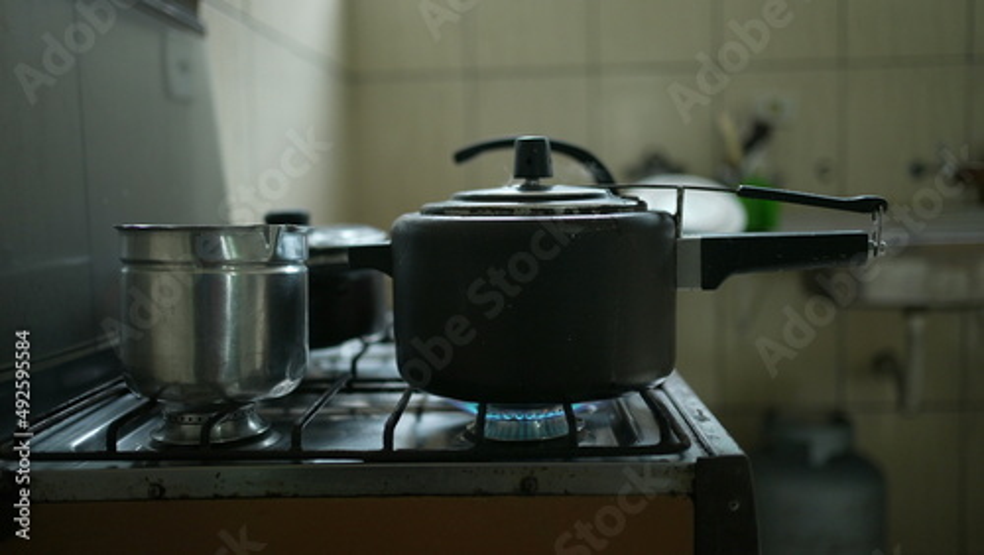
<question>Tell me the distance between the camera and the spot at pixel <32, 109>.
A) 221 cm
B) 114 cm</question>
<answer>B</answer>
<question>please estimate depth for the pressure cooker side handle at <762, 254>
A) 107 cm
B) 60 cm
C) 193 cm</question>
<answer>A</answer>
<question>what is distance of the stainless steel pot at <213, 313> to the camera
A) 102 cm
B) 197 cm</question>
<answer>A</answer>
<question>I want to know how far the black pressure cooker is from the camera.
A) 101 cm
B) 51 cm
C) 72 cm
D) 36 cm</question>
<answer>A</answer>
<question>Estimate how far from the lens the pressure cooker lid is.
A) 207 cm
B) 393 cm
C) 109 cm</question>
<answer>C</answer>
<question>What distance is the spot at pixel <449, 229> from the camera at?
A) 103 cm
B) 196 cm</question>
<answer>A</answer>
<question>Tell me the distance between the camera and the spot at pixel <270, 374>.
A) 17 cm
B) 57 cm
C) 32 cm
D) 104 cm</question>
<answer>D</answer>
